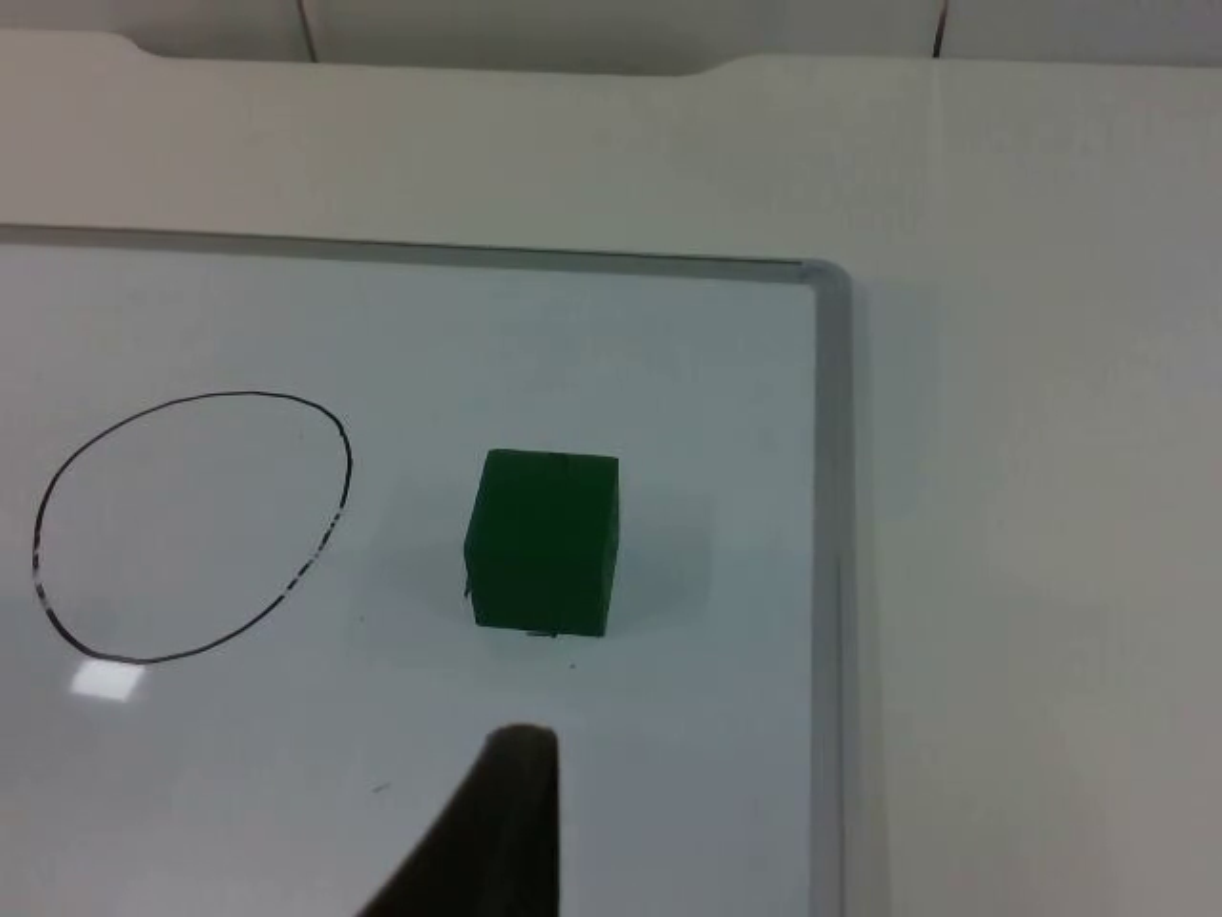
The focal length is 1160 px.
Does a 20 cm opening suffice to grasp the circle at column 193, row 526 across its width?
yes
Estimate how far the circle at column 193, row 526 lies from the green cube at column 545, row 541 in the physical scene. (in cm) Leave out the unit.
16.7
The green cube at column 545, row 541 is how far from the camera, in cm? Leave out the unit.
39.5
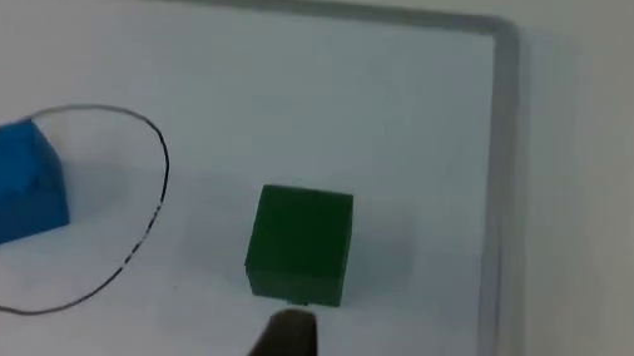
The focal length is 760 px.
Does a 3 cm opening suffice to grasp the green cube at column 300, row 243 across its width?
no
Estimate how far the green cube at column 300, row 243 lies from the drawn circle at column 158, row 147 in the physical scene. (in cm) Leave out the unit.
13.8
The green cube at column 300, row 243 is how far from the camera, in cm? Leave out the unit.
38.1
